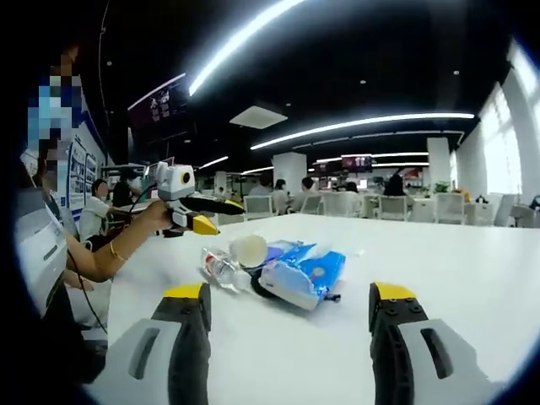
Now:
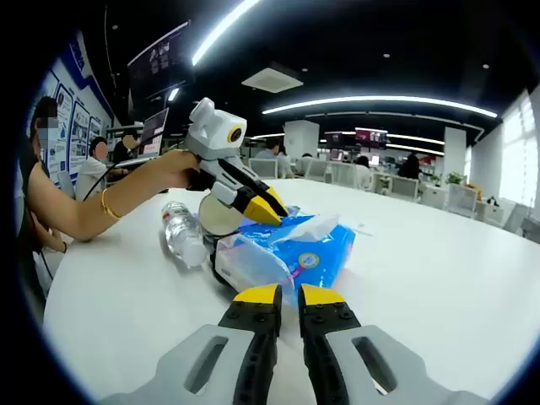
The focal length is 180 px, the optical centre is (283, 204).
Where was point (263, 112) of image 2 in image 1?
[252, 148]
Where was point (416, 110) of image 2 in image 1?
[396, 128]
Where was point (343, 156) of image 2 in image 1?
[333, 183]
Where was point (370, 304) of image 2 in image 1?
[360, 296]
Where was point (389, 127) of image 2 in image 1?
[373, 148]
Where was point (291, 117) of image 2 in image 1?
[279, 150]
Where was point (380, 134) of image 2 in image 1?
[365, 158]
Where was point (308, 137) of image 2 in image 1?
[296, 167]
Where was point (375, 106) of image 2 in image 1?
[357, 130]
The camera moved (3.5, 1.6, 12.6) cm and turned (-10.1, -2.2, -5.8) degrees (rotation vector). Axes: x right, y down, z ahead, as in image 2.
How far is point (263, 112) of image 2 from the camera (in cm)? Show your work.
In image 1: (252, 148)
Lens distortion: too large to triangulate
Estimated depth ≈ 447.1 cm
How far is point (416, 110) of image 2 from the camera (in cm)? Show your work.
In image 1: (396, 128)
Lens distortion: too large to triangulate
Estimated depth ≈ 309.2 cm
